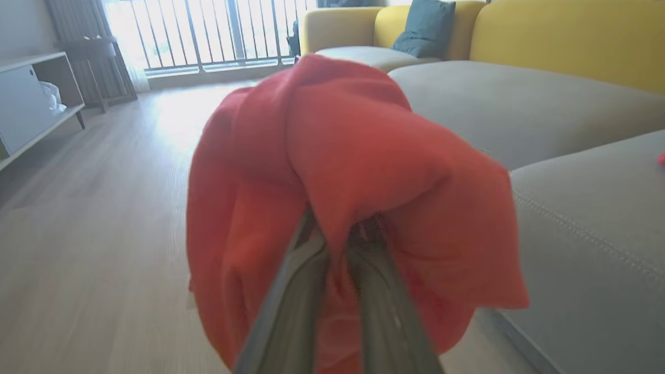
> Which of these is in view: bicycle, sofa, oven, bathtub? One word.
Sofa
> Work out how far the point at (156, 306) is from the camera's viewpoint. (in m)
0.81 m
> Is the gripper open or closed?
Closed on something
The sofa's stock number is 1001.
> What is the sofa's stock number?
1001
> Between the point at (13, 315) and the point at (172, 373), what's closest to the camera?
The point at (172, 373)
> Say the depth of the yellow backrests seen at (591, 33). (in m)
1.05 m
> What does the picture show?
A gripper holds a bunched red cloth in a living room, with a grey and yellow sofa on the right and a bright railed window or balcony behind.
